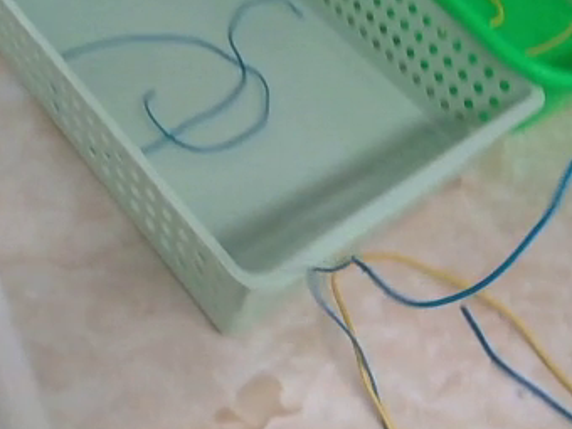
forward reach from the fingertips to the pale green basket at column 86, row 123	26.5 cm
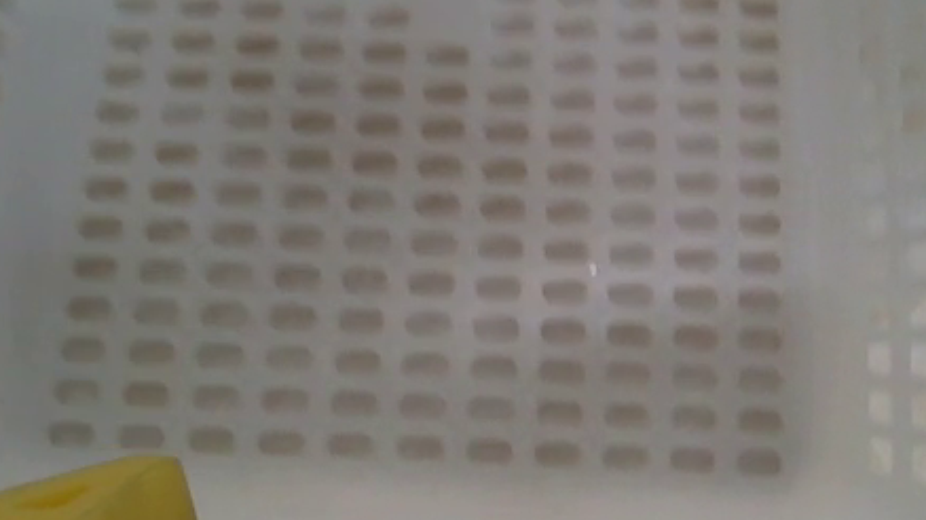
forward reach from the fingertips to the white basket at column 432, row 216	11.4 cm
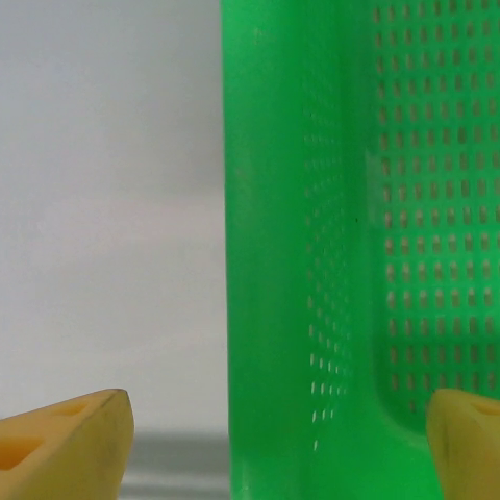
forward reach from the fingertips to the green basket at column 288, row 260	1.3 cm
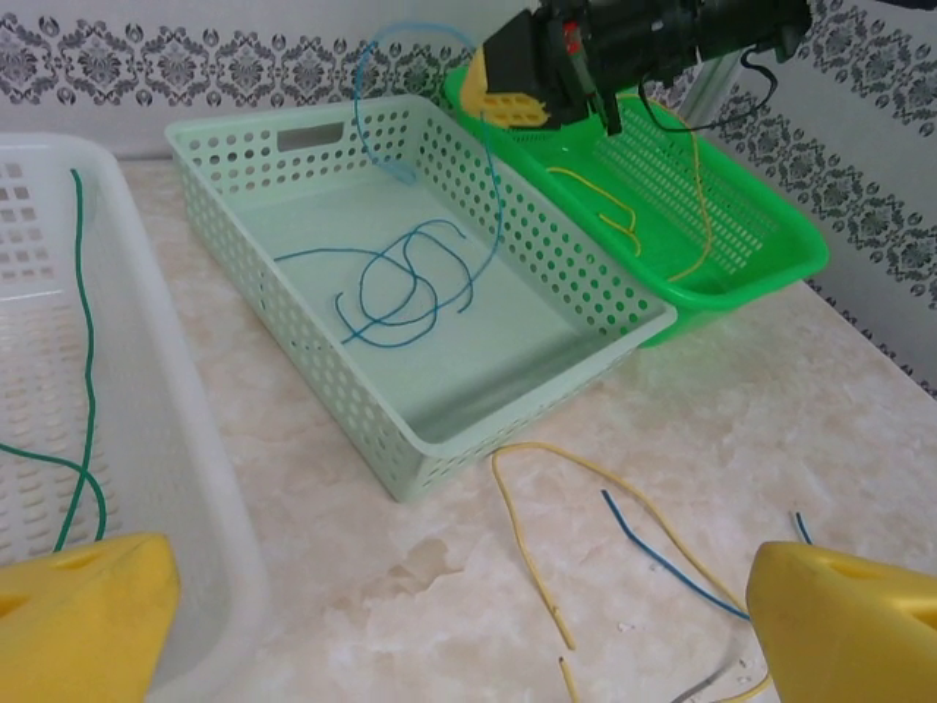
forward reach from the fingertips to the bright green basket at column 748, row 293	36.4 cm
